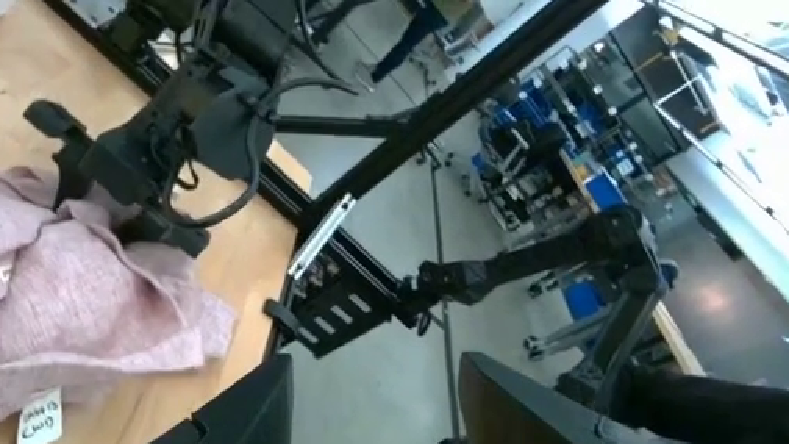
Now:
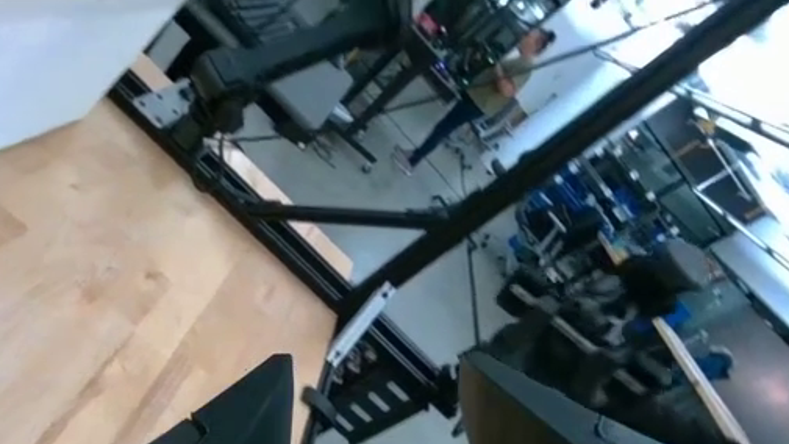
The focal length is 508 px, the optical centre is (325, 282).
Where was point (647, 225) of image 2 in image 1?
[607, 142]
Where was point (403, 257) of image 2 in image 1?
[363, 167]
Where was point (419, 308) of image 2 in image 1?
[382, 224]
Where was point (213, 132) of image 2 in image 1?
[157, 34]
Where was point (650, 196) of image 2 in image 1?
[612, 111]
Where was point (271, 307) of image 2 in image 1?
[229, 222]
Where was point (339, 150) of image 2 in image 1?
[298, 64]
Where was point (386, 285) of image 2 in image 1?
[347, 196]
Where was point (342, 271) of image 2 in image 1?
[303, 184]
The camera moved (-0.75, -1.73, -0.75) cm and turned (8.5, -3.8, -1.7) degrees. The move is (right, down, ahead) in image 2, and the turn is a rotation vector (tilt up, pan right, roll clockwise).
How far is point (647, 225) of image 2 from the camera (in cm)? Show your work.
In image 1: (607, 142)
Lens distortion: small
Without the rotation = (607, 142) rotated by (-8.5, 3.8, 1.7) degrees = (647, 225)
Shift in x = 647 - 647 = 0 px, too small to triangulate
Depth by eye: about 498.5 cm
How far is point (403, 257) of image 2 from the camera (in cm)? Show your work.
In image 1: (363, 167)
Lens distortion: small
Without the rotation = (363, 167) rotated by (-8.5, 3.8, 1.7) degrees = (398, 245)
Shift in y = 245 - 257 = -12 px
Pixels from centre = 245 - 282 = -37 px
Depth = (focal length * move down - pixels from centre * move ahead) / shift = (508 * (-1.73) - (-37) * (-0.75)) / (-12) = (-878.84 - 27.75) / (-12) = -906.59 / (-12) = 75.5 cm
